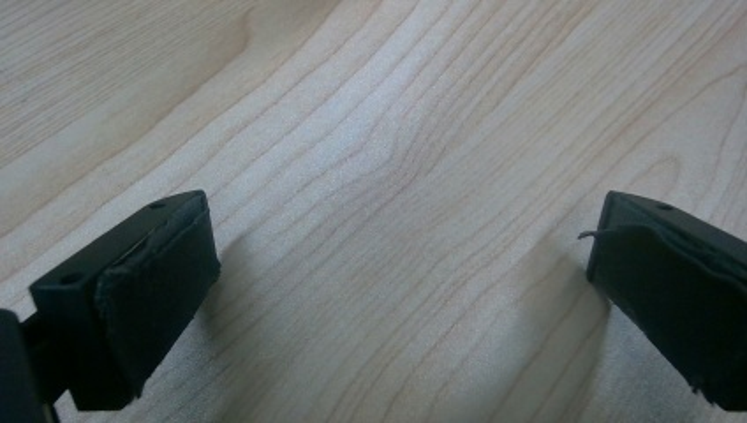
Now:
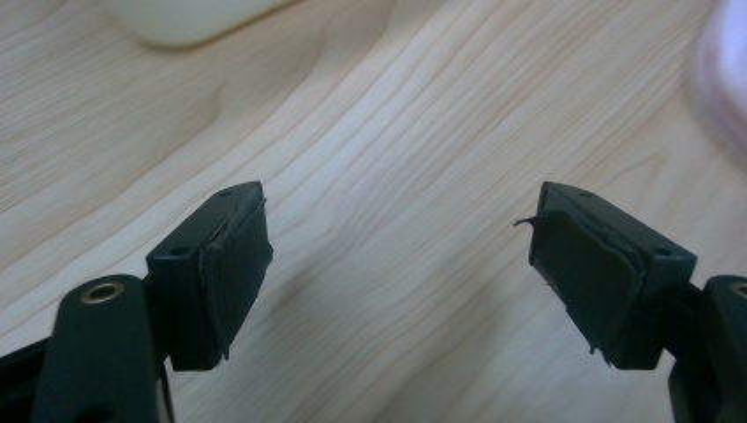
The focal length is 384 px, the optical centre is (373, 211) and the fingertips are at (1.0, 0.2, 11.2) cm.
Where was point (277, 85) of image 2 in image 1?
[311, 7]
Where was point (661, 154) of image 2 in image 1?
out of view
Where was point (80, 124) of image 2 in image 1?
[95, 57]
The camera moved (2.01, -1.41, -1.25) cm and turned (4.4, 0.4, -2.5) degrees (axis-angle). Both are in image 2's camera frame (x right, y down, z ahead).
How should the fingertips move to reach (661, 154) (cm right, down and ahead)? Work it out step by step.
In image 1: out of view, so can't triangulate
Depth by eye: about 13.9 cm
Right of the camera = (x - centre x) * depth / focal length = (661 - 373) * 13.9 / 384 = 10.4 cm
Down from the camera = (y - centre y) * depth / focal length = (154 - 211) * 13.9 / 384 = -2.1 cm
From the fingertips = (right, down, depth) - fingertips = (10.4, -2.1, 13.9) - (1.0, 0.2, 11.2) = (9.4, -2.3, 2.7) cm
Between the fingers? no
